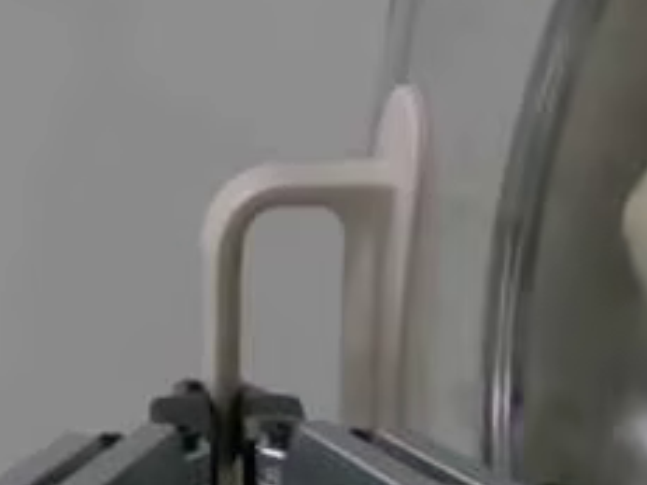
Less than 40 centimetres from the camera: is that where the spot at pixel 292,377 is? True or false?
False
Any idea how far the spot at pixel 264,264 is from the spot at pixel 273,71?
Roughly 12 centimetres
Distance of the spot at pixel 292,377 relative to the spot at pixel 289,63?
Roughly 19 centimetres
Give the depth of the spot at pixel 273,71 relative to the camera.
Roughly 55 centimetres
